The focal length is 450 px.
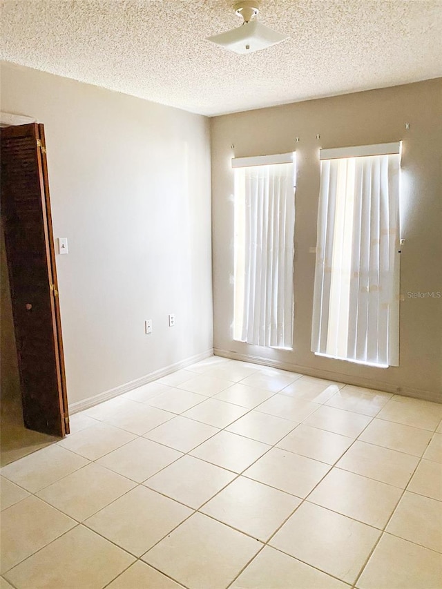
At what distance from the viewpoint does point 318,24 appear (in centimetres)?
214

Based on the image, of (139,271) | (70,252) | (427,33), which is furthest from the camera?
(139,271)

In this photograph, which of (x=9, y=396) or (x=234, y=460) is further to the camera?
(x=9, y=396)

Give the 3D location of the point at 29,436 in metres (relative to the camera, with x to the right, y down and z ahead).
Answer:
(-1.23, 0.91, 2.90)

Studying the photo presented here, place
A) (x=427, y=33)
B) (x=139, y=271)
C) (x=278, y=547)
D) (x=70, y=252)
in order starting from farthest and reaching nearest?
(x=139, y=271) → (x=70, y=252) → (x=427, y=33) → (x=278, y=547)

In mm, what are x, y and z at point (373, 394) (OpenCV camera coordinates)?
(1179, 772, 3473)

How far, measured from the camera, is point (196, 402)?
3365 millimetres

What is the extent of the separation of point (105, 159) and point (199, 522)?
2.44 m

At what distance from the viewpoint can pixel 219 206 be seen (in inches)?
168

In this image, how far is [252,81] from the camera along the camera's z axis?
3.07 m

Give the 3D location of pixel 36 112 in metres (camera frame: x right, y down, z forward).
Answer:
(-1.14, -1.13, 2.80)

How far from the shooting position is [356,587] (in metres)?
1.67

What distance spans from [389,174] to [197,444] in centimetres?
232

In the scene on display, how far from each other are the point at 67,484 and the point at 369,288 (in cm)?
245

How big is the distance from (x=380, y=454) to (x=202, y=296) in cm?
224

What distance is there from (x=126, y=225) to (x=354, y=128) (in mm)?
1880

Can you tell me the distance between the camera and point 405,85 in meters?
3.17

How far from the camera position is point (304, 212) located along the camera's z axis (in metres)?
3.72

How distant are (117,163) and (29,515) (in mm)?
2343

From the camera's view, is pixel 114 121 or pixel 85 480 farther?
pixel 114 121

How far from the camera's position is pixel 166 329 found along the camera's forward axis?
393 centimetres

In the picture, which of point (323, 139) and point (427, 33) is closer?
point (427, 33)

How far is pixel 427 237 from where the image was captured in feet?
10.5
